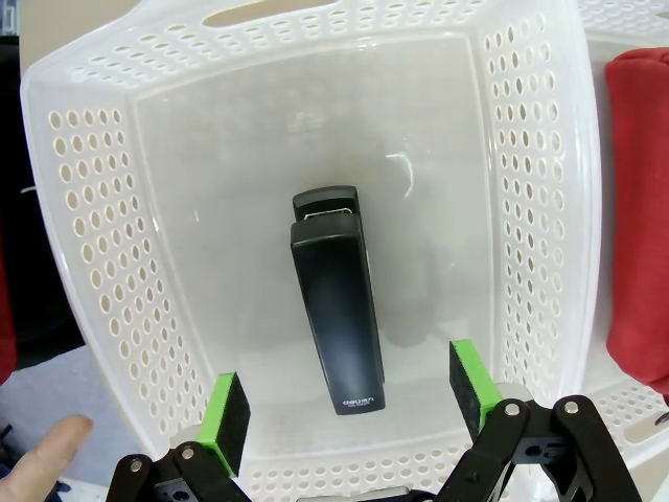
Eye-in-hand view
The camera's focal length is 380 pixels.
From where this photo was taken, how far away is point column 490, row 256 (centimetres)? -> 20.1
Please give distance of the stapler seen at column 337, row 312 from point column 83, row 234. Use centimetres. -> 11.6
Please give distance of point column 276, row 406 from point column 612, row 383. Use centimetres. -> 26.1
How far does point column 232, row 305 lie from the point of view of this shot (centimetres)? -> 21.1
